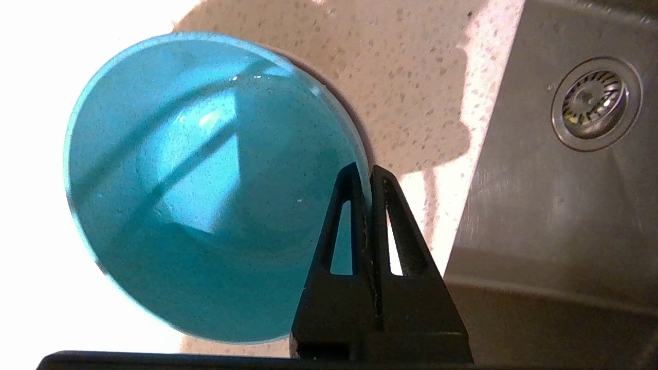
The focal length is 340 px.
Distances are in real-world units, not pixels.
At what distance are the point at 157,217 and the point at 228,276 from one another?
0.046 metres

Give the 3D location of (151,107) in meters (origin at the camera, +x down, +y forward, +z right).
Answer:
(-0.037, 0.146, -0.079)

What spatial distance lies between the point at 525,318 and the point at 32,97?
1.980 ft

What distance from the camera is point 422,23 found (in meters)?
0.193

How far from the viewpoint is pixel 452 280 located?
0.481 meters

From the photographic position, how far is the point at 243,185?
0.177m

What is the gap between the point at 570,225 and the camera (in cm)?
48.6

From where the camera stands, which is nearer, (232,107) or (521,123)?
(232,107)

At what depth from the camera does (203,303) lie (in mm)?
151

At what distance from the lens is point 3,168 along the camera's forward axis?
18.6cm

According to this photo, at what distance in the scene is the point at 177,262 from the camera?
15.9 centimetres

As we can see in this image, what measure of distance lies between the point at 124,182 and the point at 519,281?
20.89 inches

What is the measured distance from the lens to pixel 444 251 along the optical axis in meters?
0.228

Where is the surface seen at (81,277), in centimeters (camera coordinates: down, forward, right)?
(5.5, 20.7, -15.6)

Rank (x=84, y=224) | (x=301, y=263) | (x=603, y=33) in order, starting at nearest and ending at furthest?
(x=84, y=224)
(x=301, y=263)
(x=603, y=33)

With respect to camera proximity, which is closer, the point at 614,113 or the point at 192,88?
the point at 192,88

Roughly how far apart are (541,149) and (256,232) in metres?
0.433

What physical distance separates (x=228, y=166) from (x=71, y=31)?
0.109 metres

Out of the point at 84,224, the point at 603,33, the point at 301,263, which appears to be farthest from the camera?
the point at 603,33

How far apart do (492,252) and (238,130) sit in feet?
1.438

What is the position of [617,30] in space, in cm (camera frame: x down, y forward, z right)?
(-20.6, 42.5, 36.8)

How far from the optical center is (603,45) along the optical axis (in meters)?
0.425

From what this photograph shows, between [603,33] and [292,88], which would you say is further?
[603,33]
